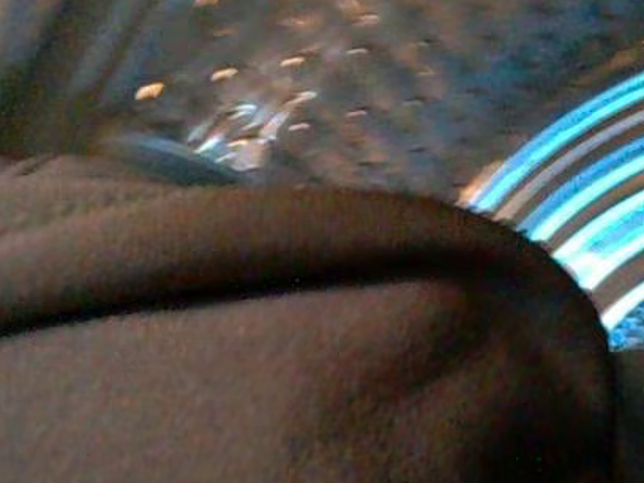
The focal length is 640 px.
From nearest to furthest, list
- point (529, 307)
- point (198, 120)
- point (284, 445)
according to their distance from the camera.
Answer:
point (284, 445) → point (529, 307) → point (198, 120)

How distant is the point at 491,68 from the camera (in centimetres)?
43.3

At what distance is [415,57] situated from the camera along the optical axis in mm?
415

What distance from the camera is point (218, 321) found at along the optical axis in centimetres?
6.5

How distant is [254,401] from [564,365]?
1.72 inches

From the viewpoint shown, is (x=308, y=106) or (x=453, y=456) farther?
(x=308, y=106)

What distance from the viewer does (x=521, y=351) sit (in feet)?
0.255

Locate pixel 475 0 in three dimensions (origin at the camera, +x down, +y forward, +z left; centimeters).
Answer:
(-14.7, 38.8, -9.4)

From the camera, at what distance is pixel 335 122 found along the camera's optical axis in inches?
17.00

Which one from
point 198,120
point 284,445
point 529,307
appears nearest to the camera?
point 284,445

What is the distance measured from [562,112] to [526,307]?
0.431 meters

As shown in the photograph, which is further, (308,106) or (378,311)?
(308,106)

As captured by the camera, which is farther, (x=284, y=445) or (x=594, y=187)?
(x=594, y=187)

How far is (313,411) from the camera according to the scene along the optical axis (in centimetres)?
6.1

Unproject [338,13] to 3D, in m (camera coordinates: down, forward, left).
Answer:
(-0.136, 0.391, -0.011)

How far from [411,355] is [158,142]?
0.353m

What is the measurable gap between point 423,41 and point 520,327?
358 mm

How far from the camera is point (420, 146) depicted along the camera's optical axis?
465 millimetres

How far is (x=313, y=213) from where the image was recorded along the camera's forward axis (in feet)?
0.223

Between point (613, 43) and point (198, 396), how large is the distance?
445mm

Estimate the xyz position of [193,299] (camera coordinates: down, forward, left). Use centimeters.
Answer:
(0.6, 6.6, 1.3)

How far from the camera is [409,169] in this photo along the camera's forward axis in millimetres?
477
